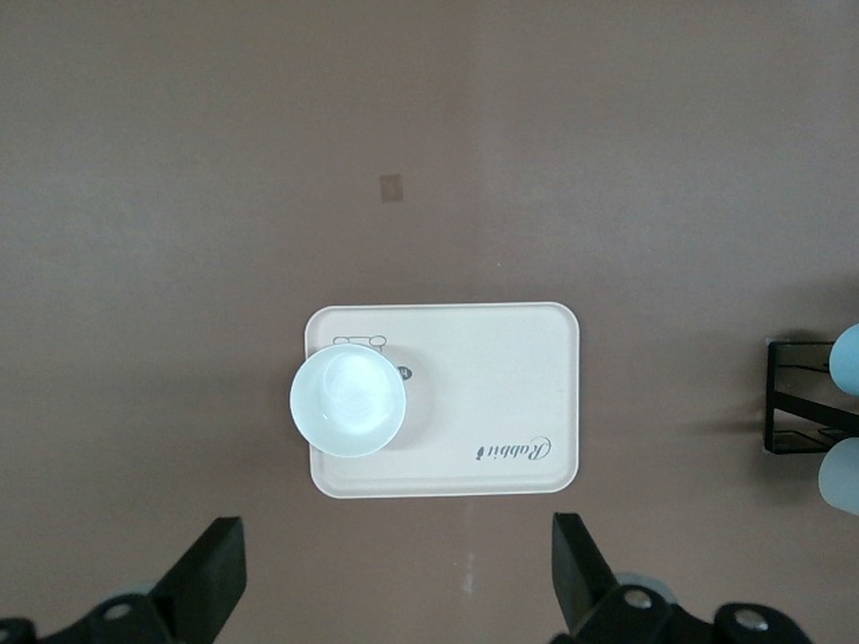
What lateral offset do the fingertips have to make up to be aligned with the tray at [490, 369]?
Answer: 7.4 centimetres right, more or less.
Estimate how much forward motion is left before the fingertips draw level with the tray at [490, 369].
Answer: 42.5 centimetres more.
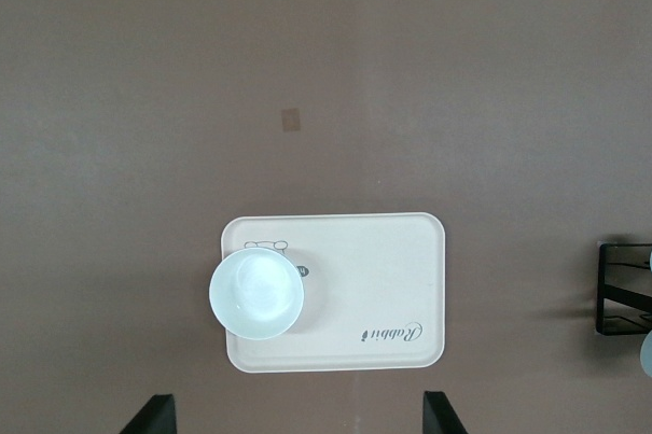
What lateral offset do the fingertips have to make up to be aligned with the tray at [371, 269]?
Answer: 7.0 centimetres right, more or less.
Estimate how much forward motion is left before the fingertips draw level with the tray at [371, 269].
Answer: 41.8 centimetres more.
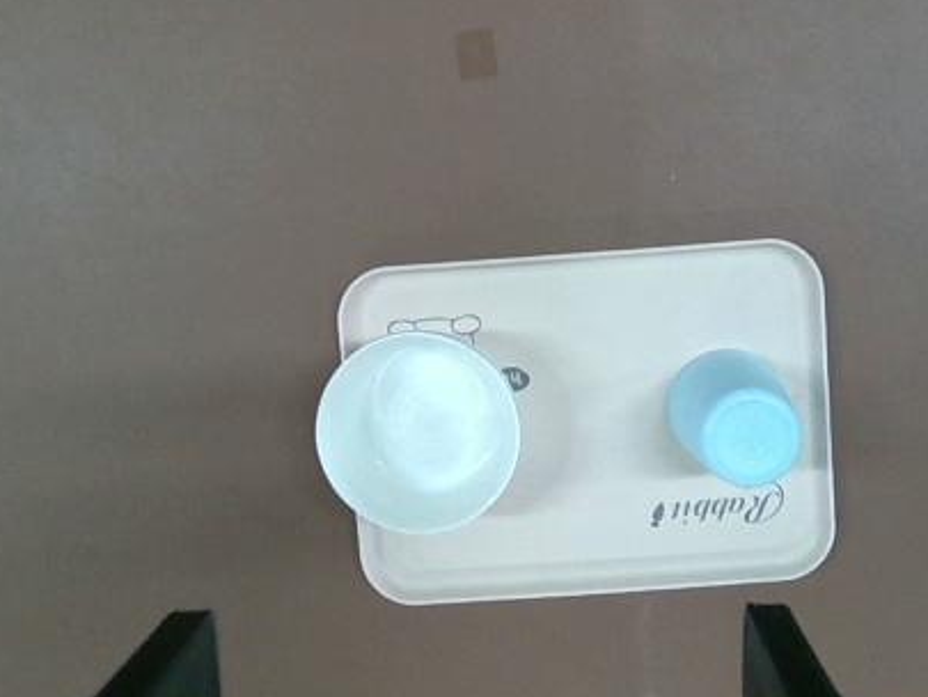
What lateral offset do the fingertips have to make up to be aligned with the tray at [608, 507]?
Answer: 5.3 centimetres right, more or less.
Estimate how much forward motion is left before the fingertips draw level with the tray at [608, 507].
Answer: 40.2 centimetres more.
